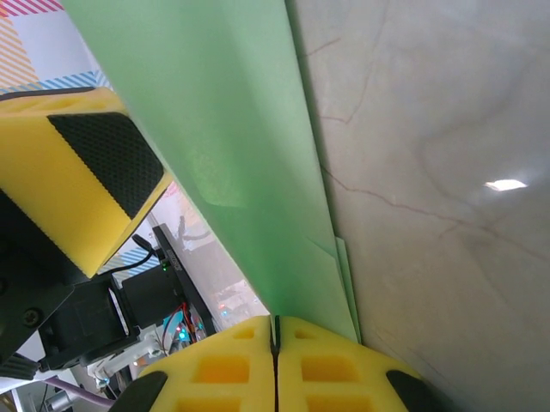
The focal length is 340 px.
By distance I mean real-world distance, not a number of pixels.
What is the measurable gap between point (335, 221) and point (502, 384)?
35mm

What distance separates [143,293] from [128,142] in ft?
1.133

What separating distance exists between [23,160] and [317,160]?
0.072 metres

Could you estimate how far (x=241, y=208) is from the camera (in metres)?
0.076

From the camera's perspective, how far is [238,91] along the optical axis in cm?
6.3

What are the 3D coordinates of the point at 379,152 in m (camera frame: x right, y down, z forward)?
(0.016, -0.008, 0.049)

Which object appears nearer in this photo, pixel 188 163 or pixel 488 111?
pixel 488 111

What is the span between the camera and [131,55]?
0.212ft

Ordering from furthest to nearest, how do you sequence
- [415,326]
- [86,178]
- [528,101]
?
[86,178] → [415,326] → [528,101]

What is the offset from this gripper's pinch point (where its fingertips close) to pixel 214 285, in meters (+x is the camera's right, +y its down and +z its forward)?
(-0.042, 0.021, 0.150)

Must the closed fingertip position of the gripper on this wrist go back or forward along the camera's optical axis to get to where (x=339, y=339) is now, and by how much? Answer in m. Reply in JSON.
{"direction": "back", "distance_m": 0.019}

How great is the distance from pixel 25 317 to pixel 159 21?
0.101 metres

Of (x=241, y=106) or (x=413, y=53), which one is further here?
(x=241, y=106)

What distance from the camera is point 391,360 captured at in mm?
65

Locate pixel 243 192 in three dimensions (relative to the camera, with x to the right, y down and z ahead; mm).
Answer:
(-6, -3, 74)

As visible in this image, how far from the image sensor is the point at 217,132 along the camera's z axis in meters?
0.068

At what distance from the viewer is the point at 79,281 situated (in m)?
0.113

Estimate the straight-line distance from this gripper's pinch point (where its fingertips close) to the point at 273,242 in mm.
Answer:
31

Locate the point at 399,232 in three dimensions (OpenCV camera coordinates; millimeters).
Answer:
(20, 4, 52)

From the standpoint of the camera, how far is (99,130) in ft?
0.239

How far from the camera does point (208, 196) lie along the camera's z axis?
0.251 feet

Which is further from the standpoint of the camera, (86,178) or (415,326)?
(86,178)

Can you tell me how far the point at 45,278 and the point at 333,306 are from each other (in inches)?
3.90

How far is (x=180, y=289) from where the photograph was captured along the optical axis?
1.281ft

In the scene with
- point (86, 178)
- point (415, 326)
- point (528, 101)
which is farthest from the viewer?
point (86, 178)

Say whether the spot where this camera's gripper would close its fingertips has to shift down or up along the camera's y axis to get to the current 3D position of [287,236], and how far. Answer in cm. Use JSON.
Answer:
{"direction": "up", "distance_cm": 2.9}

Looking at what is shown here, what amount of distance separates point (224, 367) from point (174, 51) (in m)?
0.064
